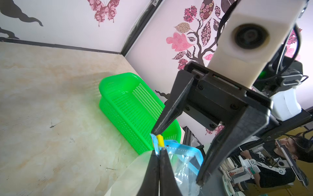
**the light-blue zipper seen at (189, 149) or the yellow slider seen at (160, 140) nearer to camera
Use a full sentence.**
In the depth comparison of the light-blue zipper seen at (189, 149) and the yellow slider seen at (160, 140), the closer one is the yellow slider.

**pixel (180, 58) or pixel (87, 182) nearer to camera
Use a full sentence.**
In the depth comparison of pixel (180, 58) and pixel (87, 182), the closer one is pixel (87, 182).

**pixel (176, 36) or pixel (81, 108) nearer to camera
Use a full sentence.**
In the depth comparison of pixel (176, 36) and pixel (81, 108), the closer one is pixel (81, 108).

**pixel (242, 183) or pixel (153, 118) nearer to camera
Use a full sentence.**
In the depth comparison of pixel (242, 183) and pixel (153, 118), the closer one is pixel (153, 118).

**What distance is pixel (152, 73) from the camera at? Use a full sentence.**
The distance from the camera to pixel (152, 73) is 82.9cm.

